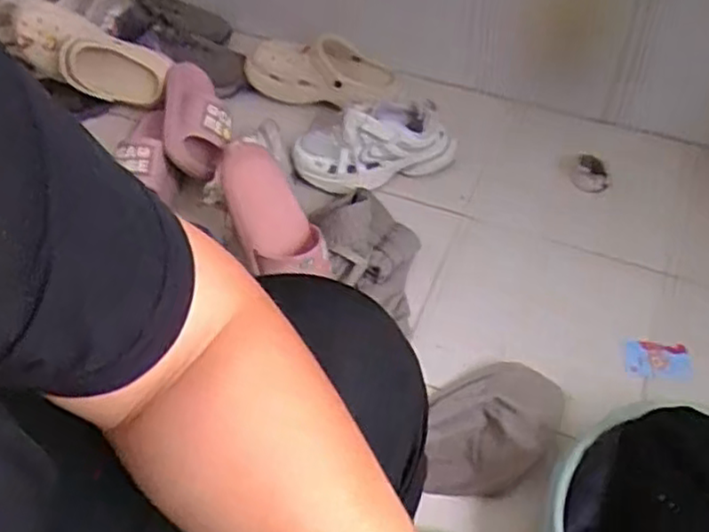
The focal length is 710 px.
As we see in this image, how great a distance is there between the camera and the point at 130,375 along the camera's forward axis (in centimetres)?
29.7

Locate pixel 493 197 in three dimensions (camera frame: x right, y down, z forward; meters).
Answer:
(0.222, -0.110, 1.136)

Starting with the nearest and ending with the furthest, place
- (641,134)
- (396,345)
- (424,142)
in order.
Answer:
(396,345) < (424,142) < (641,134)

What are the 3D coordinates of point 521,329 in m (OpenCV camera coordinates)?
(0.249, 0.094, 1.056)

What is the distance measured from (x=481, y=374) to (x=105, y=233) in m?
0.686

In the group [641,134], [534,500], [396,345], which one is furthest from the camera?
[641,134]

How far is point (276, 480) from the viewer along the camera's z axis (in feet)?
0.967

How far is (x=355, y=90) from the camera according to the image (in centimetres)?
124.2

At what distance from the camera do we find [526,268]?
1.102m

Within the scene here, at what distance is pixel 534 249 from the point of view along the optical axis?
1102 millimetres

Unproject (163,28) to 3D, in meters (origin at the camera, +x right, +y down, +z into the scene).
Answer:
(-0.353, -0.439, 1.320)

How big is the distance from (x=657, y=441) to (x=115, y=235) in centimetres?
59.6

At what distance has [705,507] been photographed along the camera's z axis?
632mm

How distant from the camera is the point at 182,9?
1.444 metres

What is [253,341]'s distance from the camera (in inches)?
12.39

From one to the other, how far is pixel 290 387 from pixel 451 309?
0.786 m

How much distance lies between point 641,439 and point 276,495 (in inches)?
20.37

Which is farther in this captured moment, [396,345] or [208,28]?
[208,28]

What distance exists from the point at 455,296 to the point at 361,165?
25.5 cm

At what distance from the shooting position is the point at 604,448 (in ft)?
2.320

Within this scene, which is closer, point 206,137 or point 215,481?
point 215,481

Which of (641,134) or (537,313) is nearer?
(537,313)

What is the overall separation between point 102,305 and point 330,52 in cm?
117.4
